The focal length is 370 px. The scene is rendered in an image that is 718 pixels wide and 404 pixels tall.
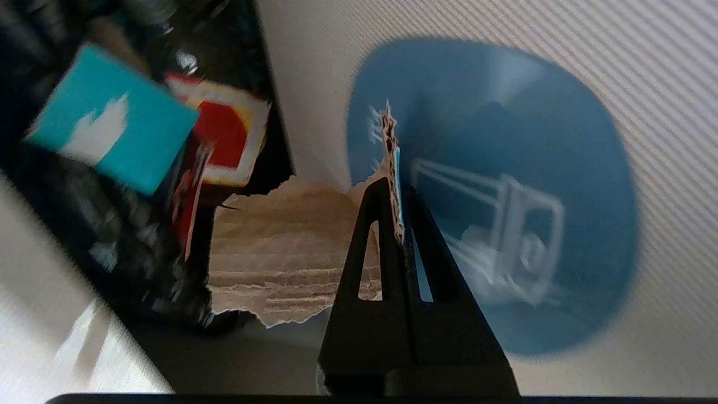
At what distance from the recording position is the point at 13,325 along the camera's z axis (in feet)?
0.291

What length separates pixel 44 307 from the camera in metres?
0.095

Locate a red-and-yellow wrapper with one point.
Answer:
(224, 137)

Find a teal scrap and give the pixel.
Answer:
(107,132)

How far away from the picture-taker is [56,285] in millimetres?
97
